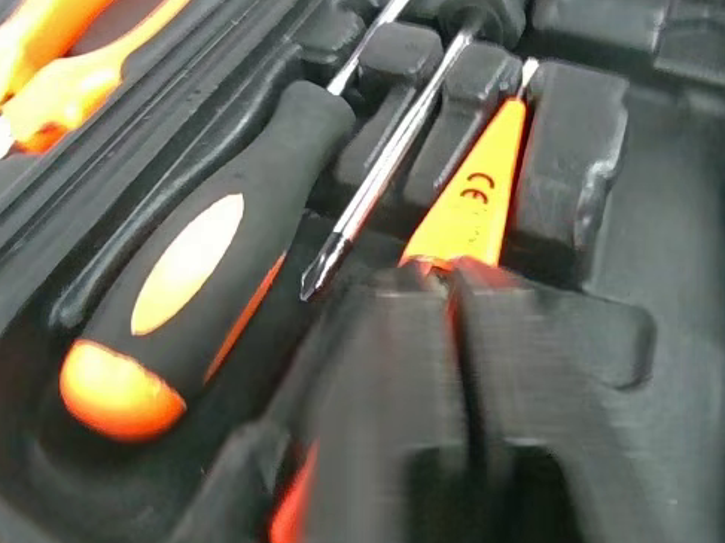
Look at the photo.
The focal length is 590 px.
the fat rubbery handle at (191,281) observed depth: 0.10 metres
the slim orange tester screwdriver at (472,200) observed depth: 0.11 metres
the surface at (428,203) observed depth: 0.12 metres
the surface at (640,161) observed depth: 0.13 metres
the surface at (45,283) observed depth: 0.10 metres
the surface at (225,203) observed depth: 0.11 metres
